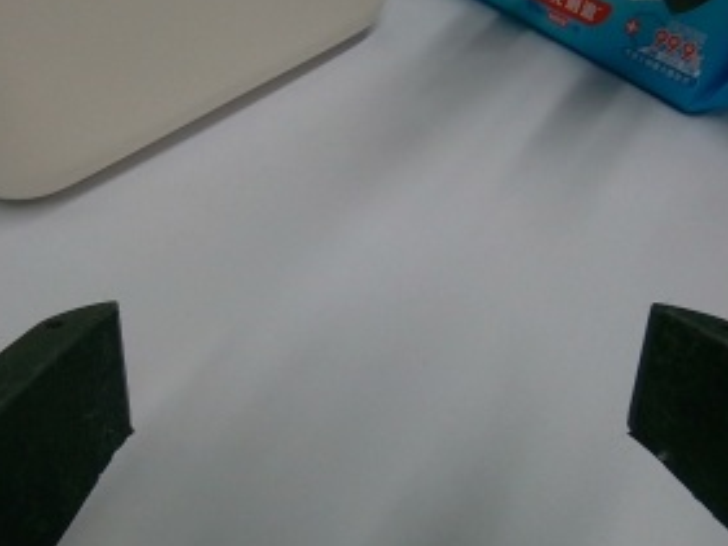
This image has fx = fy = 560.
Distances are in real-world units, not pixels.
Tell me how far it is between the spot at pixel (625,205) and the spot at pixel (555,270).
The distance of the spot at pixel (625,205) from the spot at pixel (555,270) is about 5.5 cm.
Let me check the distance from the spot at pixel (159,50) to the spot at pixel (695,172).
A string stretched from the spot at pixel (159,50) to the spot at pixel (695,172) would measure 24.2 cm.
The spot at pixel (237,169) — depth?
Seen from the camera, the spot at pixel (237,169) lies at a depth of 24.8 cm.
How far is the spot at pixel (555,192) from the spot at pixel (237,169)?
As the crow flies, the spot at pixel (555,192) to the spot at pixel (237,169) is 14.1 cm.
How far back from the lens is the spot at pixel (625,205)?
Along the camera's viewing axis, the spot at pixel (625,205) is 25.2 cm out.
Which of the spot at pixel (555,270) and the spot at pixel (1,125) is the camera farther from?
Given the spot at pixel (555,270) and the spot at pixel (1,125), the farther one from the lens is the spot at pixel (555,270).
